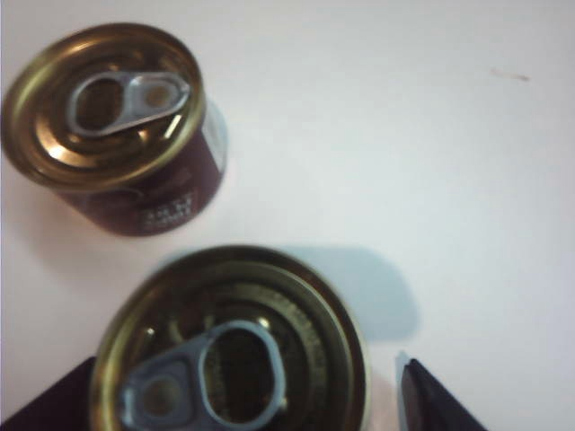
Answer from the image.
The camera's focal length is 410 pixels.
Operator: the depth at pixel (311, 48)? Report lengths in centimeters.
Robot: ~16.5 centimeters.
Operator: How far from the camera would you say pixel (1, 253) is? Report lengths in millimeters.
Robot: ~134 millimeters.
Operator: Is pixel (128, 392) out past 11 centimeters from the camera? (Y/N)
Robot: N.
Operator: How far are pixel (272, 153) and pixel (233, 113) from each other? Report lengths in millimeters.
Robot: ~23 millimeters.
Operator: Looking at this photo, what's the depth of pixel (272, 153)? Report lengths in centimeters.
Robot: ~14.6 centimeters.
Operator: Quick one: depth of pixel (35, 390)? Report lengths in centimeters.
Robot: ~11.7 centimeters.
